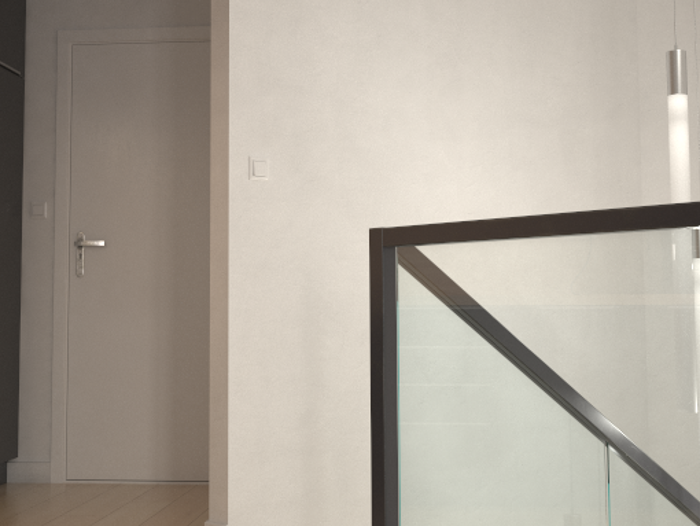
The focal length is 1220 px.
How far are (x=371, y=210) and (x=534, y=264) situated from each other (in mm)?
1690

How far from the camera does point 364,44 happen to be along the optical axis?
14.6ft

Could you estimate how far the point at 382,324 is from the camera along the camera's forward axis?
3.15 metres

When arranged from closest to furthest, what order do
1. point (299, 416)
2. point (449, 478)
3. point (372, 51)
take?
point (449, 478) → point (299, 416) → point (372, 51)

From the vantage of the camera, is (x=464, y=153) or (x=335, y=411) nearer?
(x=335, y=411)

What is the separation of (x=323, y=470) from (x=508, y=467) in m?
1.50

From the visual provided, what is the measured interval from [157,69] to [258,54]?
1.69 metres

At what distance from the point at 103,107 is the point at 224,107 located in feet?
5.98

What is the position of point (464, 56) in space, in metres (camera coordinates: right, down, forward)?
(0.45, -0.82, 4.80)

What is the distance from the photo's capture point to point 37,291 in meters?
5.71

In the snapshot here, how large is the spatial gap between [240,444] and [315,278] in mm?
636

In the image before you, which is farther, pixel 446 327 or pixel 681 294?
pixel 446 327

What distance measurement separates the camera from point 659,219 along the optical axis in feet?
8.27

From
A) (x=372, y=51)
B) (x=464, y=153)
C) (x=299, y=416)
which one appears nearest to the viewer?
(x=299, y=416)

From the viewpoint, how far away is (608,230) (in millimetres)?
2616

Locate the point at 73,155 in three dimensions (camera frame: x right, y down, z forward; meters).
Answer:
(-1.31, -0.51, 5.72)

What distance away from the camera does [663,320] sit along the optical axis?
2.54 metres

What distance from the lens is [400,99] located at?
4560mm

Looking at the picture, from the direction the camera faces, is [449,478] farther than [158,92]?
No

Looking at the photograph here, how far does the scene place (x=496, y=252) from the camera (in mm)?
2889

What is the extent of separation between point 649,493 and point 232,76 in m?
2.12

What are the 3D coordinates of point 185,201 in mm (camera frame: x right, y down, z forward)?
(-768, -290, 5668)

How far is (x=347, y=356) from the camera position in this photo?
435 centimetres
